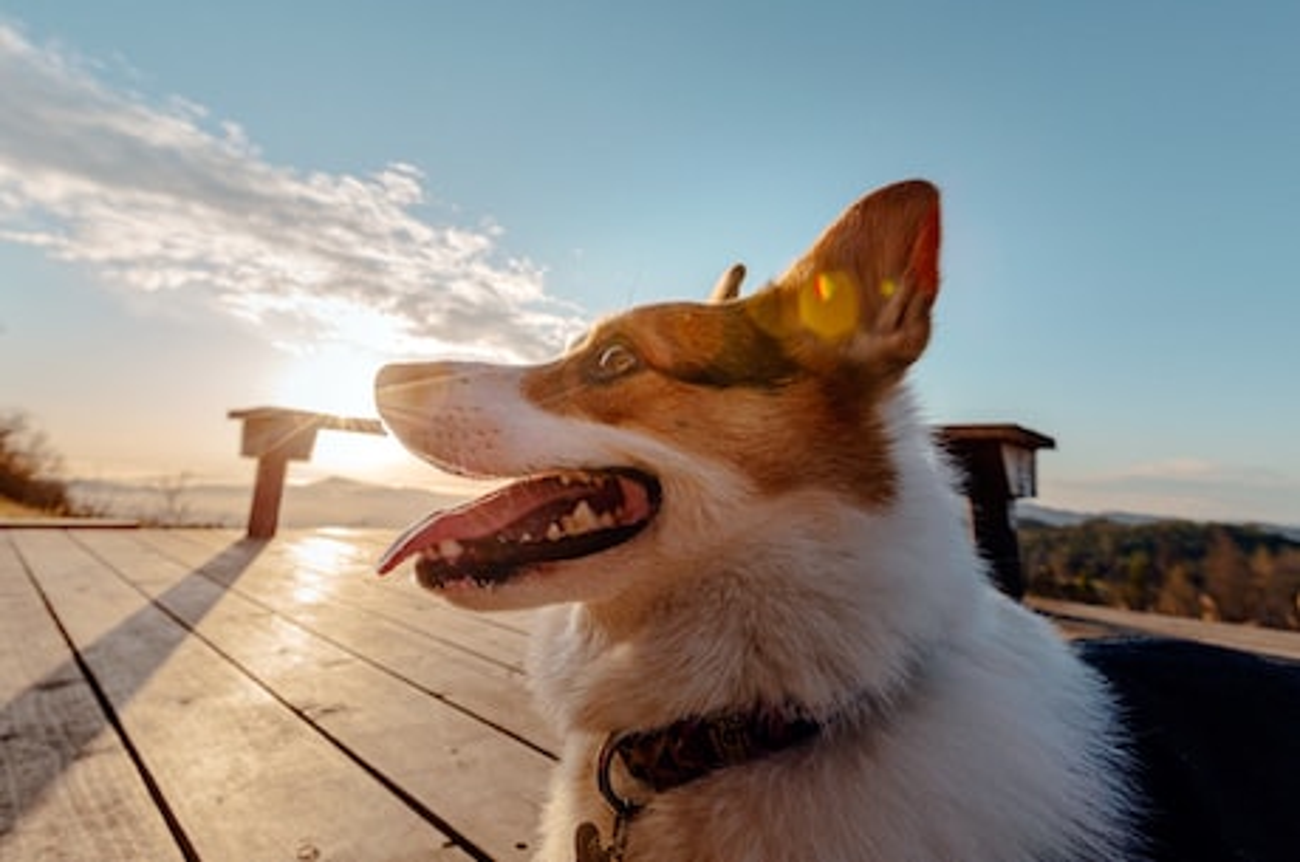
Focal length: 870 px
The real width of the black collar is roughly 2.3 centimeters.
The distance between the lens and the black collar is 33.9 centimeters.
